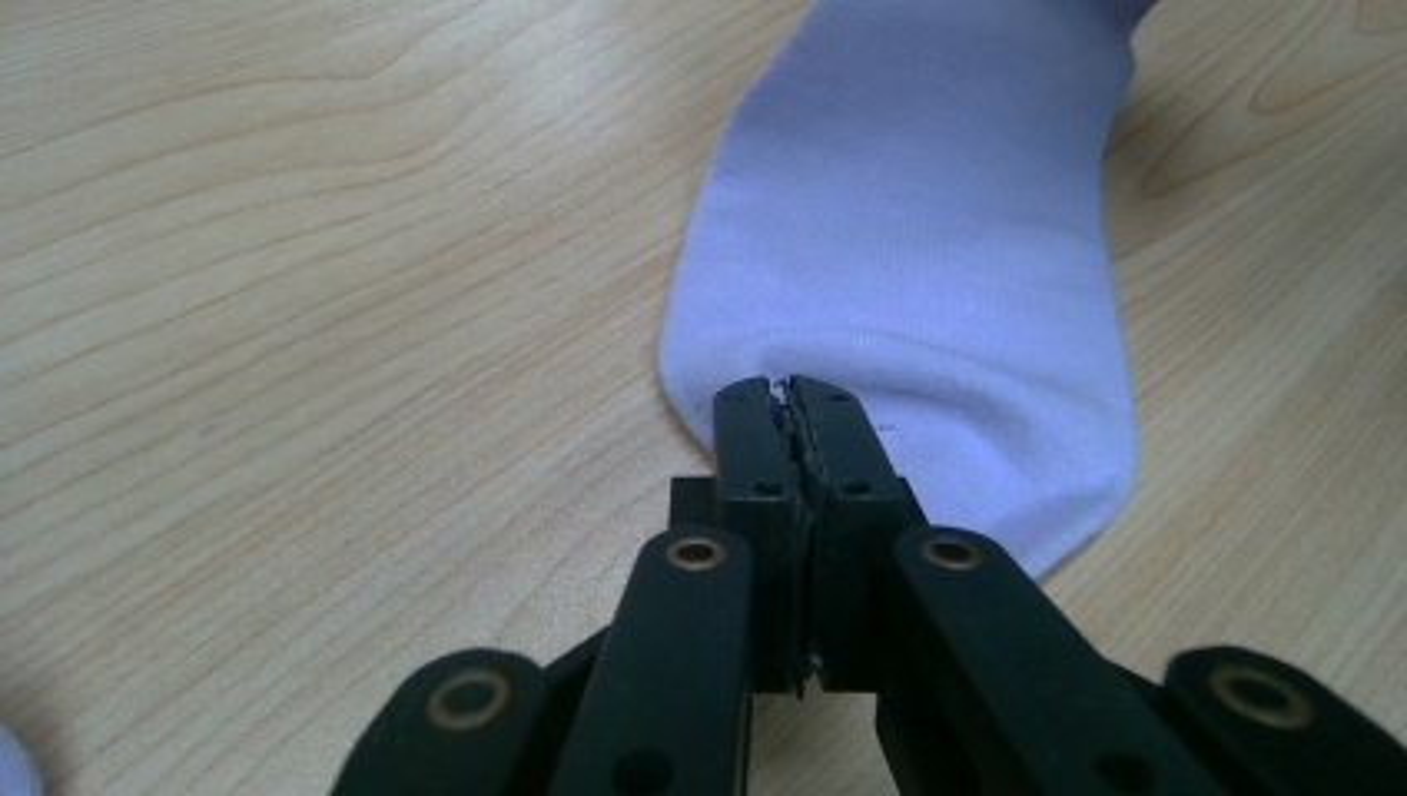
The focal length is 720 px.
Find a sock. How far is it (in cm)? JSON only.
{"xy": [897, 257], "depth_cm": 12.6}
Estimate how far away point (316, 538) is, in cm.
10.4
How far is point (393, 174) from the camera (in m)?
0.137
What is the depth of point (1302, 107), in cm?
17.5
